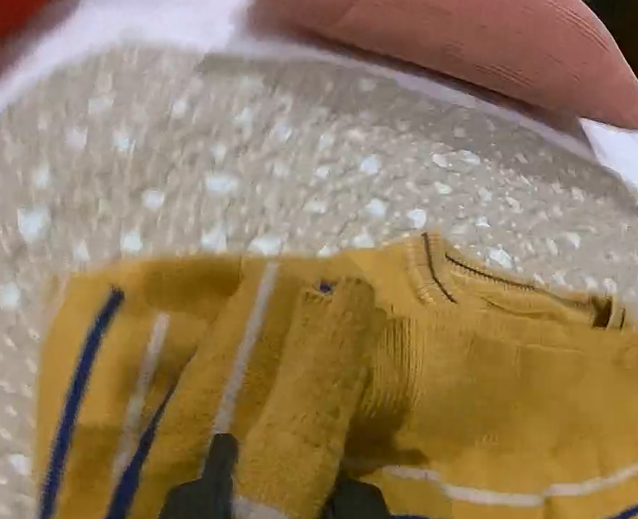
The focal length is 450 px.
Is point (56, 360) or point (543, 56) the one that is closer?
point (56, 360)

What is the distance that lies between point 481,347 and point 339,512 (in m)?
0.091

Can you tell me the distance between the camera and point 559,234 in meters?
0.299

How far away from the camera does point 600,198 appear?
0.357m

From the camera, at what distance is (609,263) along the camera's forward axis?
0.993 feet

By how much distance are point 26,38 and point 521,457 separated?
1.483 feet

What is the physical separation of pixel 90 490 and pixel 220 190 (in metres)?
0.159

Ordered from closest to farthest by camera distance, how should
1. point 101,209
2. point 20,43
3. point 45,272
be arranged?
point 45,272 → point 101,209 → point 20,43

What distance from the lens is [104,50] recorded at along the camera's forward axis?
0.276m

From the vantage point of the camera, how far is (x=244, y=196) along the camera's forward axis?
22.9cm

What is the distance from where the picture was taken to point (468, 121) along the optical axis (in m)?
0.351

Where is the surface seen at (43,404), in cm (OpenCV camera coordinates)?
(-9.2, 4.6, 12.2)

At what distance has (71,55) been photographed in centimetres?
28.3

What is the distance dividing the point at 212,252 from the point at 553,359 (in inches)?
6.23

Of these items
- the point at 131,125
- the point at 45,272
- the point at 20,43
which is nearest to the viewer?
the point at 45,272

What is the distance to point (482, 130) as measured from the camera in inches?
13.77

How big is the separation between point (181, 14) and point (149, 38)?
59 millimetres

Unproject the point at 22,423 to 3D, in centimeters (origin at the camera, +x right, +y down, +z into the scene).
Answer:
(-11.1, 5.8, 13.0)

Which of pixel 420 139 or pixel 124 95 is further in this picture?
pixel 420 139

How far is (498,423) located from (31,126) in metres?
0.284

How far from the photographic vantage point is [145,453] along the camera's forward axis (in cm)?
11.9

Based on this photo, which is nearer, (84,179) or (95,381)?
(95,381)

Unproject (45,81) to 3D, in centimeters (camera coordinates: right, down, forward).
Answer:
(-18.0, -13.1, 24.6)
